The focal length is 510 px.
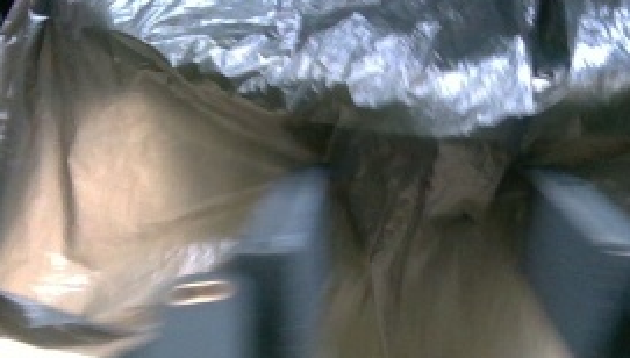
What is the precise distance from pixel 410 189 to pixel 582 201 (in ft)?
0.095

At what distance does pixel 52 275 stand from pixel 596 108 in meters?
0.126

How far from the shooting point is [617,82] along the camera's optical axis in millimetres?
79

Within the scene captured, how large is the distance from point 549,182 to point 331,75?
4.2cm

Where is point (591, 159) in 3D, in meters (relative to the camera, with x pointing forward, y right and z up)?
(0.086, 0.050, 0.004)

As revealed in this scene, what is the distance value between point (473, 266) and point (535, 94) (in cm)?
3.7

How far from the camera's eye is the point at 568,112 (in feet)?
0.260

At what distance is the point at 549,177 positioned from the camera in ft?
0.272

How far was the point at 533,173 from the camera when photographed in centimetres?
8.5

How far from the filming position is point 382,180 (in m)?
0.091

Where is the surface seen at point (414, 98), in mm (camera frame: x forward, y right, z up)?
(83, 17, 13)

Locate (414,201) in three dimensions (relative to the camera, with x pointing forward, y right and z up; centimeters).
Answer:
(9.1, 1.8, -0.4)

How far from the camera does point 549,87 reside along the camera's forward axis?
0.080 metres

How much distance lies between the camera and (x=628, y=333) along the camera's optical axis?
6.6 centimetres

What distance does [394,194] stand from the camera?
0.091 meters

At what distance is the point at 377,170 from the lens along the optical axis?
0.296 feet
